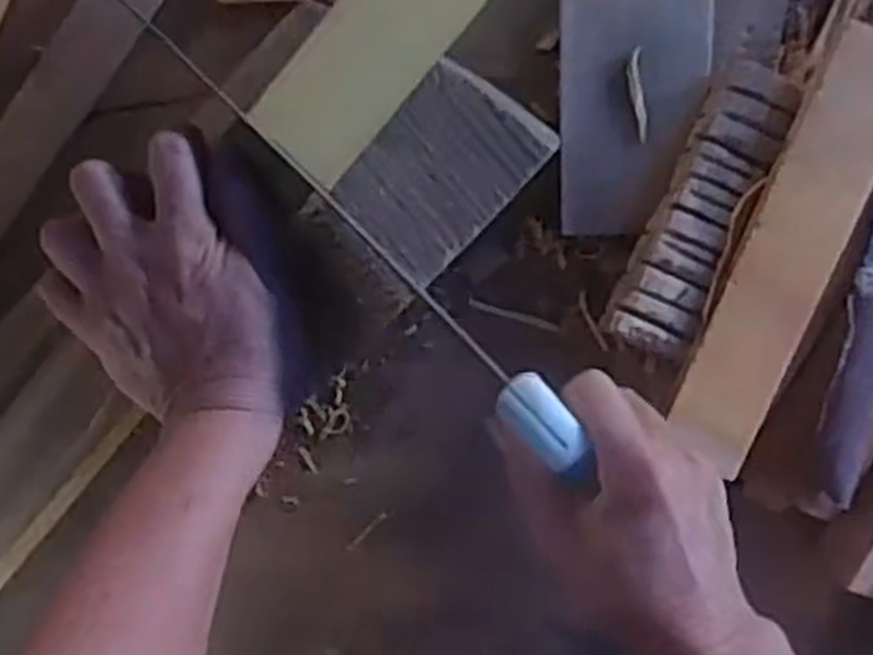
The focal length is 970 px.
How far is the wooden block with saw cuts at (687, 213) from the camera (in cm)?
44.5
